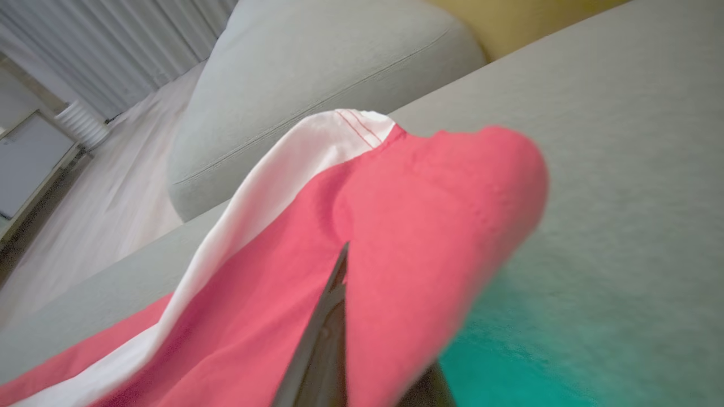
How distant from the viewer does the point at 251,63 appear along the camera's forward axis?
52.9 cm

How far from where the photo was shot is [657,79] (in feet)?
0.480

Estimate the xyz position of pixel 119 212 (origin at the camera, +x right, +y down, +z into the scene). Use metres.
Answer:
(-1.204, -0.073, 1.346)

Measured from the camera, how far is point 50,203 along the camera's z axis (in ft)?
6.644

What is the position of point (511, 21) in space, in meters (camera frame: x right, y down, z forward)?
(0.202, -0.279, 0.366)

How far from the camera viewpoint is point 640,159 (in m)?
0.119

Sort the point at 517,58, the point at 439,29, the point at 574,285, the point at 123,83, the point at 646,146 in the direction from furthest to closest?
the point at 123,83
the point at 439,29
the point at 517,58
the point at 646,146
the point at 574,285

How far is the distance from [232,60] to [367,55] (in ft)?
1.261

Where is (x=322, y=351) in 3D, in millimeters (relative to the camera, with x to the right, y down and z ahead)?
(-9, 27, 61)

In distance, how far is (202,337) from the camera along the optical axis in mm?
122

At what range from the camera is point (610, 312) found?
0.091 meters

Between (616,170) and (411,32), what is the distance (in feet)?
1.246

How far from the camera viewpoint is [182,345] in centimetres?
12.3

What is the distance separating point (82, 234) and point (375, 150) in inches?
74.97

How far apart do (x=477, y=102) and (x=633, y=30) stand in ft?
0.415

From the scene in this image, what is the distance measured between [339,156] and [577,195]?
0.355 ft

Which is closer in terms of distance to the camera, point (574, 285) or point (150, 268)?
point (574, 285)

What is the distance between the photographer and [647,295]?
0.090 meters

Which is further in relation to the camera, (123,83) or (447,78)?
(123,83)

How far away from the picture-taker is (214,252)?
4.81 inches

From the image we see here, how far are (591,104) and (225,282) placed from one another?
8.40 inches

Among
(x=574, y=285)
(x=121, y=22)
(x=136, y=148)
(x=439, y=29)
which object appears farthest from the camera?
(x=121, y=22)
